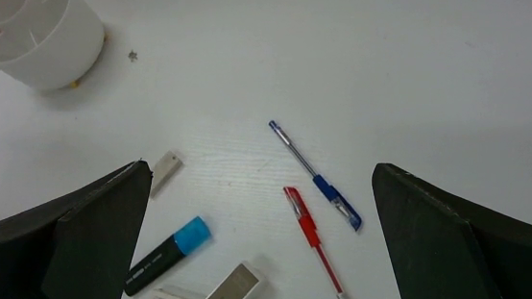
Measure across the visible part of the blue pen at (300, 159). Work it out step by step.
Real size ~ 14.6 cm
Edge pixels: (269, 123), (360, 226)
Apparent size = sqrt((360 - 269)**2 + (226 - 123)**2) = 137 px
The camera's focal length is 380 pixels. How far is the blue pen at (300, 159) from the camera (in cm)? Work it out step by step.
Distance = focal length * real size / apparent size = 380 * 14.6 / 137 = 40.5 cm
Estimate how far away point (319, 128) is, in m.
0.41
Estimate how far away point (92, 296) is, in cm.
10.2
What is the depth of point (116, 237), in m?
0.12
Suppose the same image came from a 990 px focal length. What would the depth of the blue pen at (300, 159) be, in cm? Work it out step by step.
Distance = focal length * real size / apparent size = 990 * 14.6 / 137 = 105.5 cm
